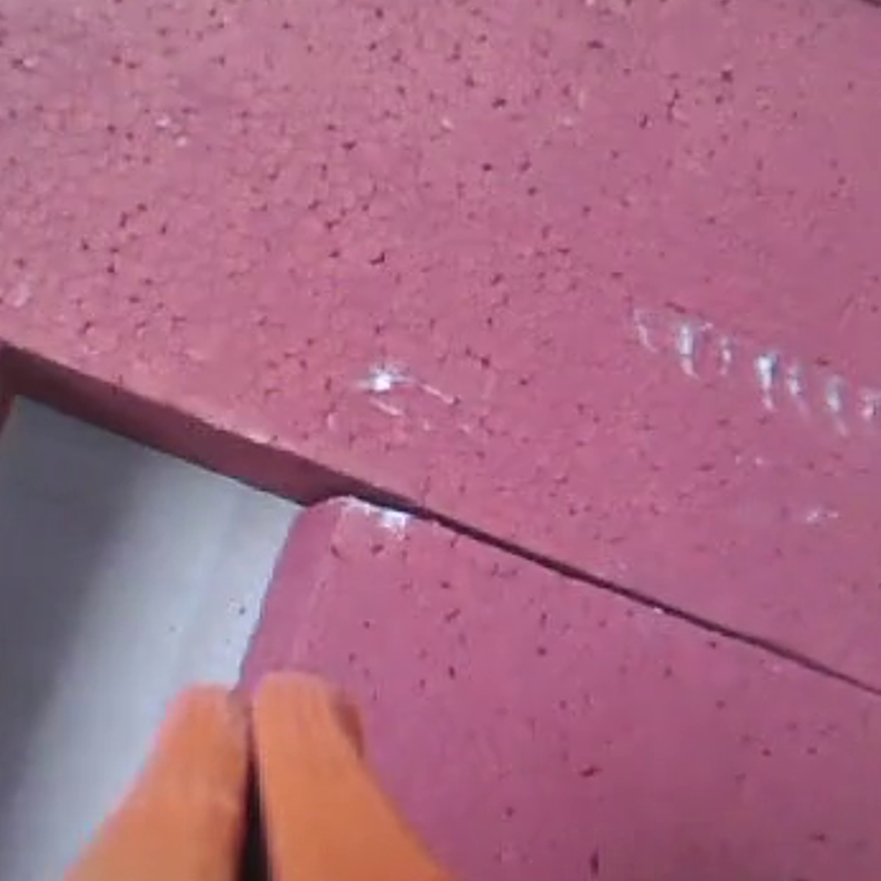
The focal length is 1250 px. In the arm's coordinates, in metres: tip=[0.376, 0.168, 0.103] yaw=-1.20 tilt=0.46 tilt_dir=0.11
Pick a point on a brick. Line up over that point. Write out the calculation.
Brick: at (818, 879)
Spot straight below the gripper: (167, 660)
Error right in the picture ≈ 0.104 m
Error up in the picture ≈ -0.031 m
Picture right, in the arm's axes = (cos(yaw), sin(yaw)) = (cos(-1.20), sin(-1.20)) = (0.362, -0.932)
Picture up, in the arm's axes = (-sin(yaw), cos(yaw)) = (0.932, 0.362)
Move = error right * picture right + error up * picture up = 0.104 * (0.362, -0.932) + (-0.031) * (0.932, 0.362) = (0.009, -0.108) m
Target = tip + move = (0.376, 0.168) + (0.009, -0.108) = (0.385, 0.060) m
Length of the move = sqrt(0.009^2 + (-0.108)^2) = 0.108 m
Lined up before moving (within 0.02 m)? 0.108 >= 0.02, so no
